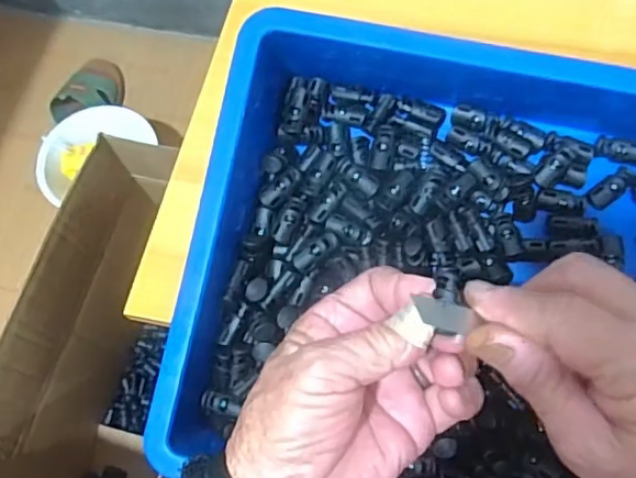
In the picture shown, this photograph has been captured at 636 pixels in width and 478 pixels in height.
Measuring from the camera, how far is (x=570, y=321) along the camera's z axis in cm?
23.9

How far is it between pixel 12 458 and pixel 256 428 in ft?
1.70

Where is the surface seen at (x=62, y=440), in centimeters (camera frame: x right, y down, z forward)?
(-29.1, 23.2, 74.3)

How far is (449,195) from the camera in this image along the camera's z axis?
0.35m

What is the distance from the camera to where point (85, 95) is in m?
1.06

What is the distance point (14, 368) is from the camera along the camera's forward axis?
0.65 metres

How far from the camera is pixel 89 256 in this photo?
0.72 metres

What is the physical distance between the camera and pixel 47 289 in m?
0.67

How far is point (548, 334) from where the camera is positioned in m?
0.24

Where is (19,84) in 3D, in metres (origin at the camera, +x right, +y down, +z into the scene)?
(-0.524, -0.273, 1.156)

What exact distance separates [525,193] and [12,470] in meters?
0.60

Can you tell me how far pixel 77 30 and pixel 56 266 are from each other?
0.65 metres

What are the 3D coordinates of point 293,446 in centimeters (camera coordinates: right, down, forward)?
(-0.9, 8.5, 25.8)

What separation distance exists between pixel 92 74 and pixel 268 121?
32.40 inches

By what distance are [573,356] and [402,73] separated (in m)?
0.20

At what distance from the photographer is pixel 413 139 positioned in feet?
1.20

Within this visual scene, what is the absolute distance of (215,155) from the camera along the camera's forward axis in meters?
0.33
